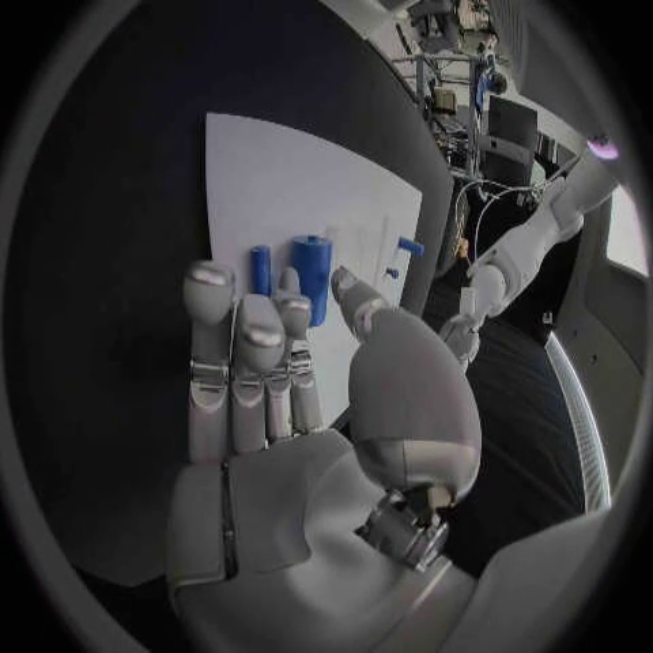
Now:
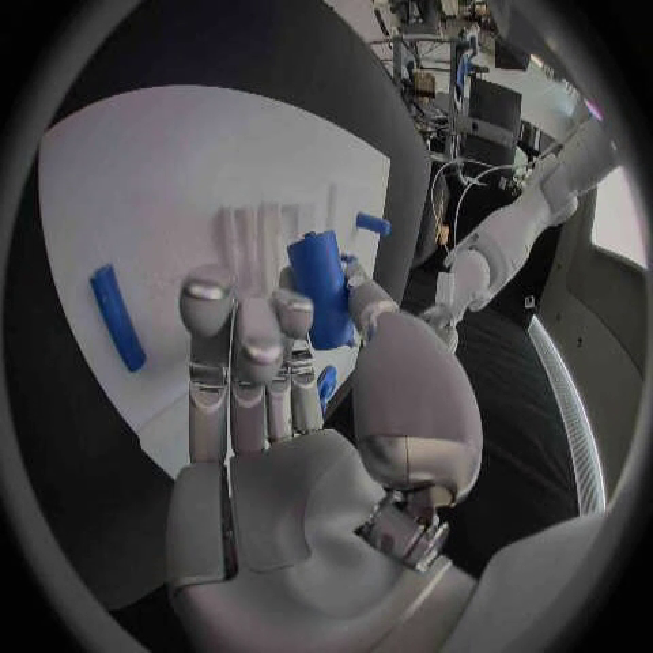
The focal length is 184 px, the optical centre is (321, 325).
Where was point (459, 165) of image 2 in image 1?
[478, 182]
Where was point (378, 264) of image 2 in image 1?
[409, 278]
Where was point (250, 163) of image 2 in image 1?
[340, 202]
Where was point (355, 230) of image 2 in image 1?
[397, 251]
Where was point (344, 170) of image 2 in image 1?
[391, 205]
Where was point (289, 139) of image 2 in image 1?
[361, 184]
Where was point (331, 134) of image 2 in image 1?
[385, 178]
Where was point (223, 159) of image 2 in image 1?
[325, 198]
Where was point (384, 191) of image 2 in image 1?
[416, 217]
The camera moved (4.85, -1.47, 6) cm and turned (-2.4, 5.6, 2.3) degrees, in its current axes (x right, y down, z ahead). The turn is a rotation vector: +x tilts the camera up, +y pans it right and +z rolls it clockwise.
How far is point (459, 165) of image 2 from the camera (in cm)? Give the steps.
Same point in image 1: (478, 182)
Lens distortion: too large to triangulate
Depth by eye ≈ 70.4 cm
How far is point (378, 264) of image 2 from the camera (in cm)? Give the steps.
Same point in image 1: (409, 278)
Lens distortion: too large to triangulate
Depth by eye ≈ 37.4 cm
